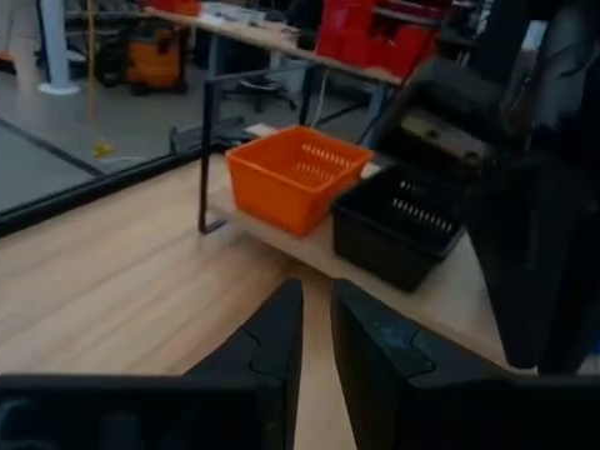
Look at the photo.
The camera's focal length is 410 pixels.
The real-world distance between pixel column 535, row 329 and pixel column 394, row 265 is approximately 22 cm.
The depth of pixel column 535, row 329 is 15 cm.
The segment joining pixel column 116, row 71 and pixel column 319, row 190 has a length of 361 cm.
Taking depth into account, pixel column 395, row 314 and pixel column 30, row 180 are 241 cm apart.
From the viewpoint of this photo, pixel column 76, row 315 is 34 cm away.
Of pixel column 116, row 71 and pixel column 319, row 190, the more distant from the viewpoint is pixel column 116, row 71.
